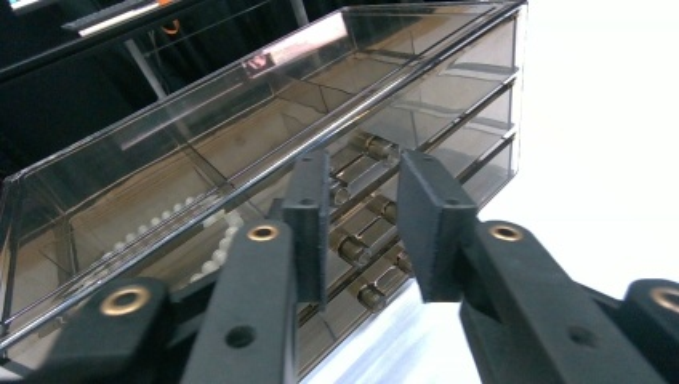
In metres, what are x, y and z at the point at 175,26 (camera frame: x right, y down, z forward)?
(-0.482, -0.487, 1.013)

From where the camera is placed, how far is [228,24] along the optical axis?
5.334 ft

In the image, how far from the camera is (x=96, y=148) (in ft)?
0.604

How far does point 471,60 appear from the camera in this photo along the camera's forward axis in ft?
0.507

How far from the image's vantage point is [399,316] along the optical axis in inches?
6.85

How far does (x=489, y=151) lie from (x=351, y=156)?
9.9 cm

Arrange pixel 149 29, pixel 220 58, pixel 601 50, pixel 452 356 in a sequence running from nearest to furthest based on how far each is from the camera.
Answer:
pixel 452 356 < pixel 601 50 < pixel 149 29 < pixel 220 58

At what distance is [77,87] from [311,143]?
5.608 feet

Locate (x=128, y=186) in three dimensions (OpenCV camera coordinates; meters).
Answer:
(-0.117, -0.003, 0.191)

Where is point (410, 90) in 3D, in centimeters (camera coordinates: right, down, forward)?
(2.8, -4.1, 13.9)

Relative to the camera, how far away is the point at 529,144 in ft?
0.808

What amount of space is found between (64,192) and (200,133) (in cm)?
7.5

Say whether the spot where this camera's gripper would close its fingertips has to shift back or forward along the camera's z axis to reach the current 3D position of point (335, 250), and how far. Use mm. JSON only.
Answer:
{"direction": "forward", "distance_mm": 32}

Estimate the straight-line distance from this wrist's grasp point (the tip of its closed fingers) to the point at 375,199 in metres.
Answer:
0.034

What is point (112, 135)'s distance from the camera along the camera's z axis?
0.615 feet

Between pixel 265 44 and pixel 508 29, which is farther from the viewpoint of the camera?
pixel 265 44

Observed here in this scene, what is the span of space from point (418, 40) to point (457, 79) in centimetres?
6.6

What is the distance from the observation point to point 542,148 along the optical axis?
0.239m

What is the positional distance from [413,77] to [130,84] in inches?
64.23

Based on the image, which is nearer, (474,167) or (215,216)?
(215,216)

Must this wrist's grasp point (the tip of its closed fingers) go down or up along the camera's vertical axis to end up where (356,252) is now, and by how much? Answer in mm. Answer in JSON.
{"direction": "down", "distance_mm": 23}

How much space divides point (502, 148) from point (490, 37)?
66 millimetres

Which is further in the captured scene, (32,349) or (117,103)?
(117,103)

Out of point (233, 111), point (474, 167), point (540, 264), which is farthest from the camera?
point (233, 111)

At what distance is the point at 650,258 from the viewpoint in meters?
0.162

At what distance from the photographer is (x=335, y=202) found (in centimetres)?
13.1

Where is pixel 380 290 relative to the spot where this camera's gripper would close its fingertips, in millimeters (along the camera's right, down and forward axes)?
(10, 45, 55)
